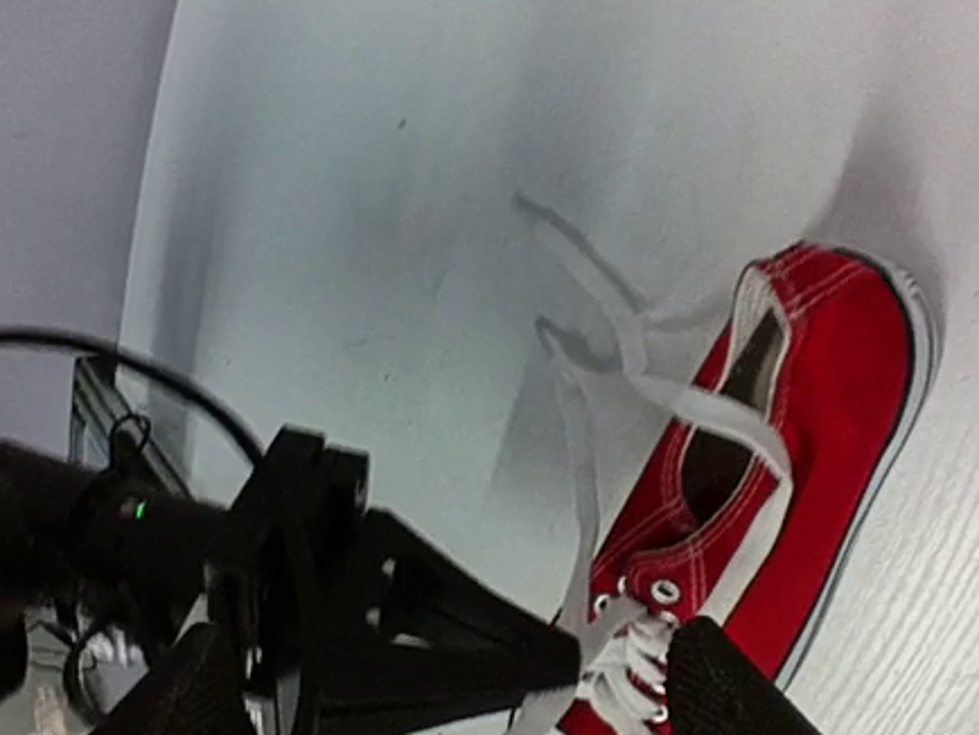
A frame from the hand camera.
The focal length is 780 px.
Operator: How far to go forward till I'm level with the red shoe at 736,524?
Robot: 87mm
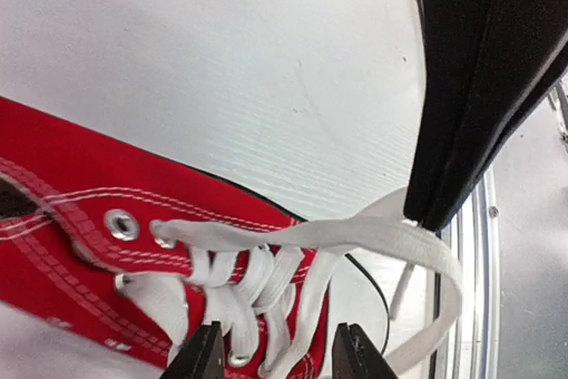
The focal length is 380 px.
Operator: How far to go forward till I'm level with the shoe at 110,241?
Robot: 6mm
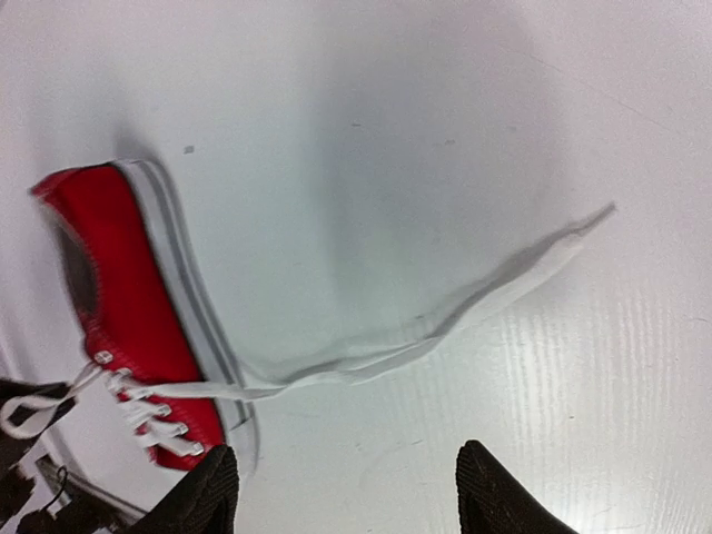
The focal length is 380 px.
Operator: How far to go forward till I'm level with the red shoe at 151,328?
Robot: 91mm
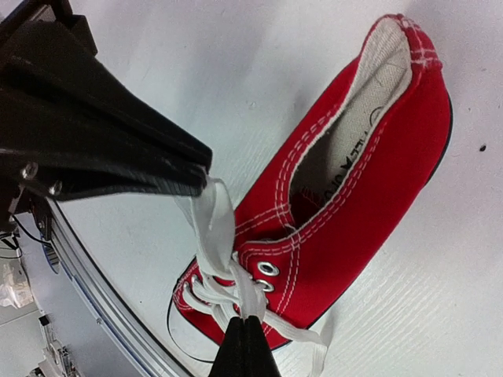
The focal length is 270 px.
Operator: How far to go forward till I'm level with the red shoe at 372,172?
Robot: 25mm
